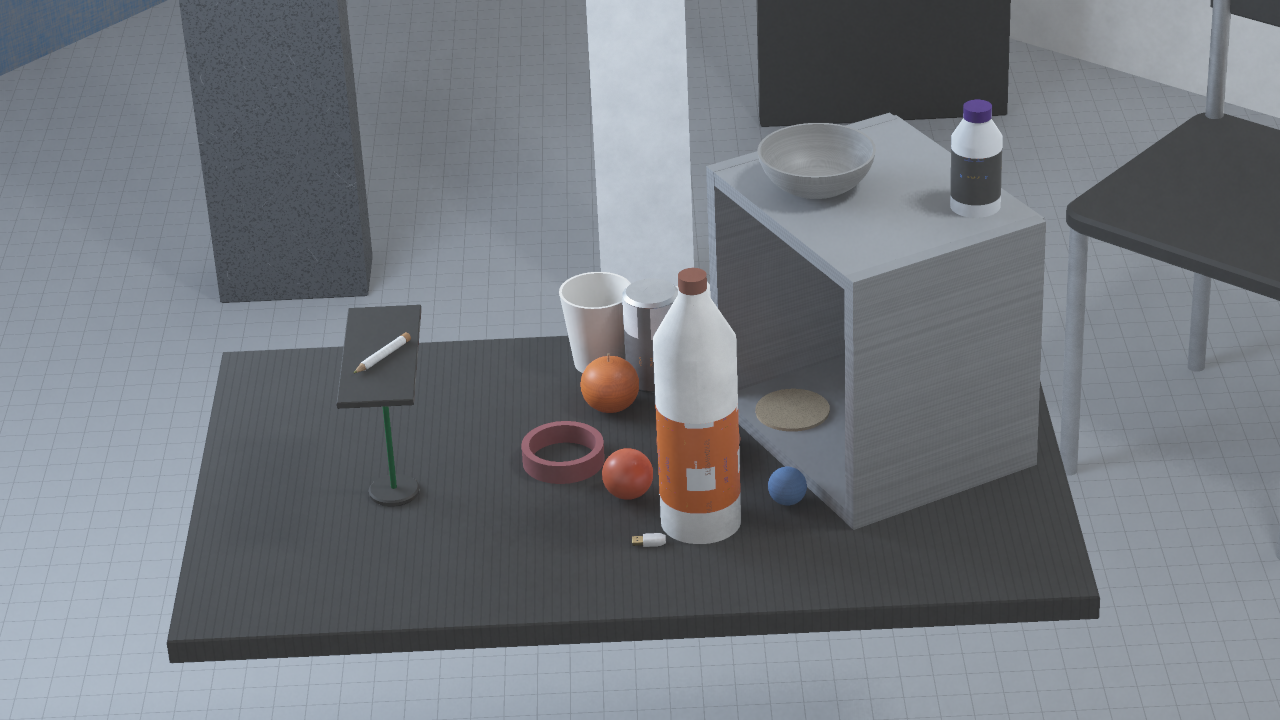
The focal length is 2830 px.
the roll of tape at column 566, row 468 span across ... 0.1m
